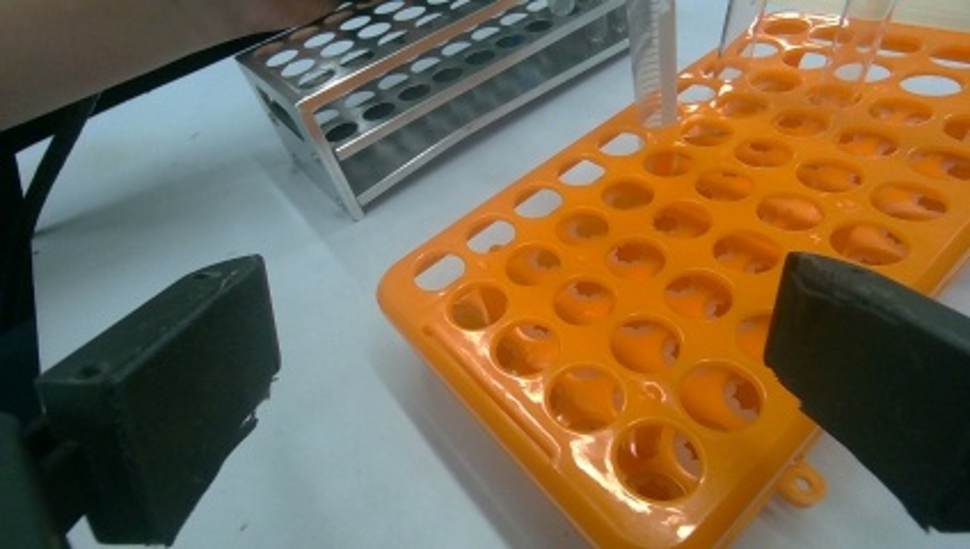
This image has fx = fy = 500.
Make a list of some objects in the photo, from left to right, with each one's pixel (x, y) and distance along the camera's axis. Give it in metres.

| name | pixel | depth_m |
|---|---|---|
| metal test tube rack | [362, 97] | 0.279 |
| clear test tube | [595, 30] | 0.322 |
| clear test tube | [650, 24] | 0.171 |
| clear test tube | [863, 24] | 0.167 |

